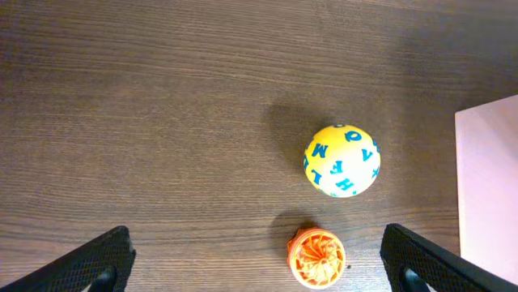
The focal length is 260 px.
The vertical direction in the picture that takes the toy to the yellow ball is up.
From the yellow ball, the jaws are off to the left as seen in the photo.
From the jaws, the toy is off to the right as seen in the photo.
